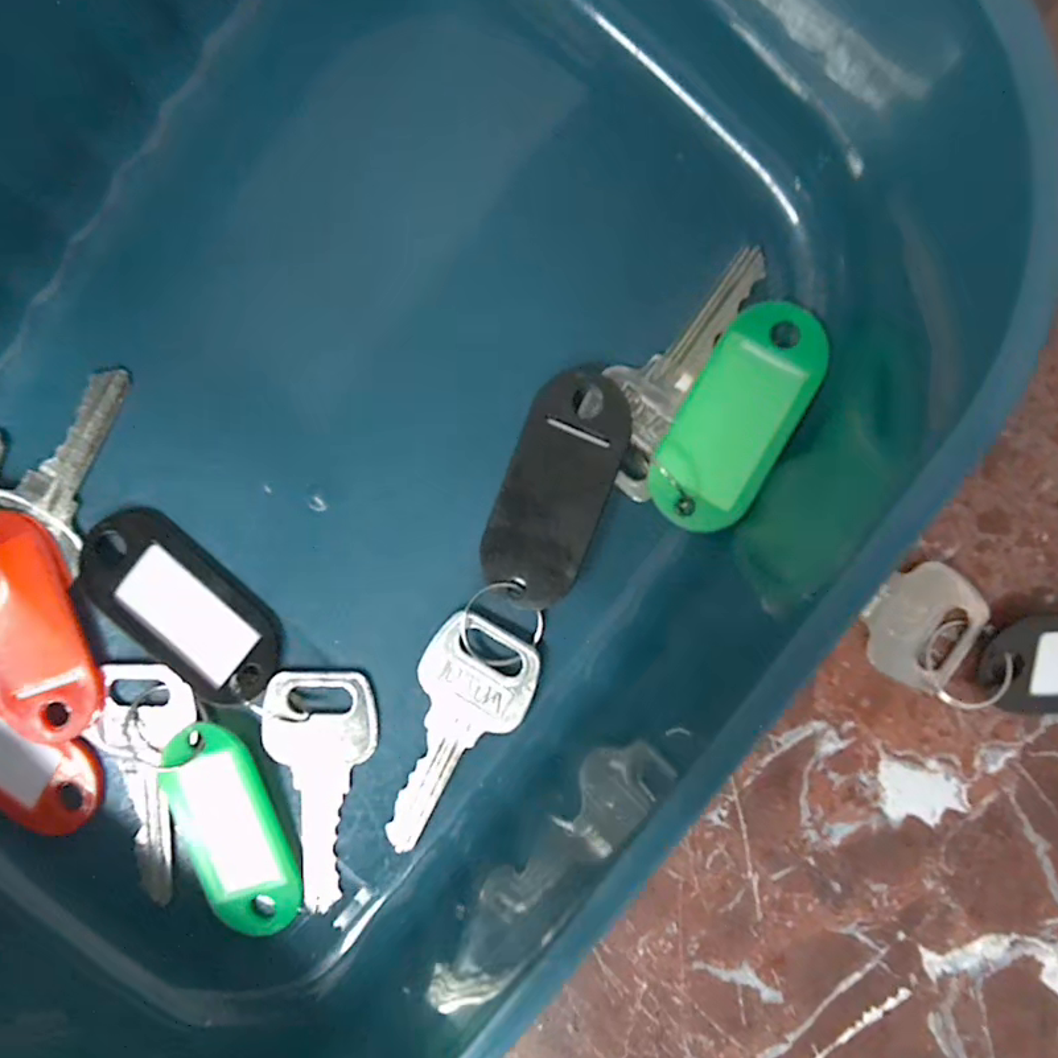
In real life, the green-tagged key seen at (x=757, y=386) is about 49mm long.
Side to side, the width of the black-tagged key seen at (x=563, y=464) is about 22mm.
